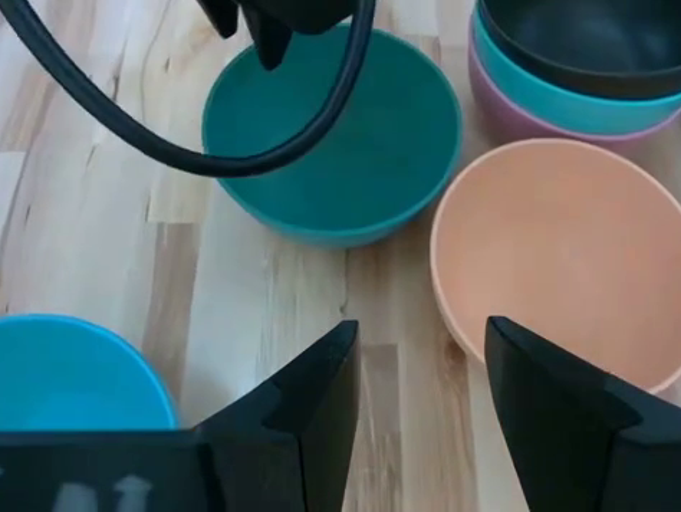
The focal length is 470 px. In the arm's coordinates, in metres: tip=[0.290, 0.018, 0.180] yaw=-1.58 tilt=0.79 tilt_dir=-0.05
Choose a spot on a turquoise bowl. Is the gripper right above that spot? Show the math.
Turquoise bowl: pixel (352, 190)
Going straight down, the gripper lands at: (382, 422)
Error right in the picture ≈ -0.021 m
Error up in the picture ≈ 0.154 m
Picture right, in the arm's axes = (cos(yaw), sin(yaw)) = (cos(-1.58), sin(-1.58)) = (-0.009, -1.000)
Picture up, in the arm's axes = (-sin(yaw), cos(yaw)) = (1.000, -0.009)
Move = error right * picture right + error up * picture up = -0.021 * (-0.009, -1.000) + 0.154 * (1.000, -0.009) = (0.154, 0.020) m
Target = tip + move = (0.290, 0.018) + (0.154, 0.020) = (0.444, 0.038) m
Distance to move = sqrt(0.154^2 + 0.020^2) = 0.155 m
Lined up (within 0.02 m)? 0.155 >= 0.02, so no
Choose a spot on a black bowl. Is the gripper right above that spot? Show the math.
Black bowl: pixel (629, 46)
Going straight down, the gripper lands at: (382, 422)
Error right in the picture ≈ 0.175 m
Error up in the picture ≈ 0.248 m
Picture right, in the arm's axes = (cos(yaw), sin(yaw)) = (cos(-1.58), sin(-1.58)) = (-0.009, -1.000)
Picture up, in the arm's axes = (-sin(yaw), cos(yaw)) = (1.000, -0.009)
Move = error right * picture right + error up * picture up = 0.175 * (-0.009, -1.000) + 0.248 * (1.000, -0.009) = (0.246, -0.177) m
Target = tip + move = (0.290, 0.018) + (0.246, -0.177) = (0.536, -0.159) m
Distance to move = sqrt(0.246^2 + (-0.177)^2) = 0.303 m
Lined up (within 0.02 m)? 0.303 >= 0.02, so no
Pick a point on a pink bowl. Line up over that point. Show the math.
Pink bowl: pixel (515, 125)
Going straight down, the gripper lands at: (382, 422)
Error right in the picture ≈ 0.084 m
Error up in the picture ≈ 0.179 m
Picture right, in the arm's axes = (cos(yaw), sin(yaw)) = (cos(-1.58), sin(-1.58)) = (-0.009, -1.000)
Picture up, in the arm's axes = (-sin(yaw), cos(yaw)) = (1.000, -0.009)
Move = error right * picture right + error up * picture up = 0.084 * (-0.009, -1.000) + 0.179 * (1.000, -0.009) = (0.178, -0.086) m
Target = tip + move = (0.290, 0.018) + (0.178, -0.086) = (0.468, -0.068) m
Distance to move = sqrt(0.178^2 + (-0.086)^2) = 0.198 m
Already lined up (within 0.02 m)? 0.198 >= 0.02, so no
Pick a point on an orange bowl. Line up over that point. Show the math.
Orange bowl: pixel (569, 252)
Going straight down, the gripper lands at: (382, 422)
Error right in the picture ≈ 0.128 m
Error up in the picture ≈ 0.109 m
Picture right, in the arm's axes = (cos(yaw), sin(yaw)) = (cos(-1.58), sin(-1.58)) = (-0.009, -1.000)
Picture up, in the arm's axes = (-sin(yaw), cos(yaw)) = (1.000, -0.009)
Move = error right * picture right + error up * picture up = 0.128 * (-0.009, -1.000) + 0.109 * (1.000, -0.009) = (0.108, -0.129) m
Target = tip + move = (0.290, 0.018) + (0.108, -0.129) = (0.398, -0.111) m
Distance to move = sqrt(0.108^2 + (-0.129)^2) = 0.168 m
Already lined up (within 0.02 m)? 0.168 >= 0.02, so no
